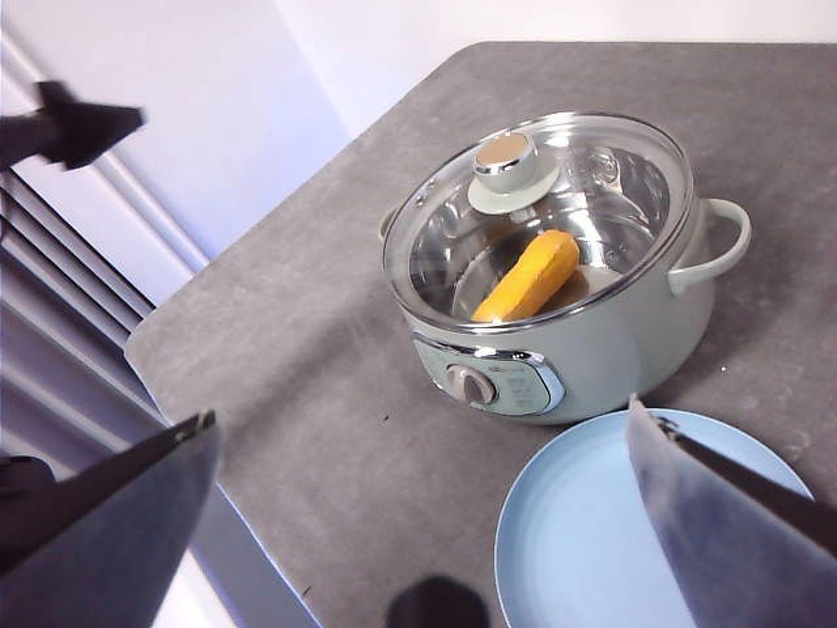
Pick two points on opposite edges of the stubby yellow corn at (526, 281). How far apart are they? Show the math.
Real size ≈ 4.0 cm
Edges: (511, 267), (546, 301)
Size in the image = sqrt((546 - 511)^2 + (301 - 267)^2) = 49 px
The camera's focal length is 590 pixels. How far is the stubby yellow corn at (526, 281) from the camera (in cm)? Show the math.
Depth = focal length * real size / size in the image = 590 * 4.0 / 49 = 48.2 cm
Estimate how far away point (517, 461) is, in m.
0.47
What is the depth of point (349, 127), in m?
1.63
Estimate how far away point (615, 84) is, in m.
0.77
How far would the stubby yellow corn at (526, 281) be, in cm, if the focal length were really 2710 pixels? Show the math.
Depth = focal length * real size / size in the image = 2710 * 4.0 / 49 = 221.2 cm
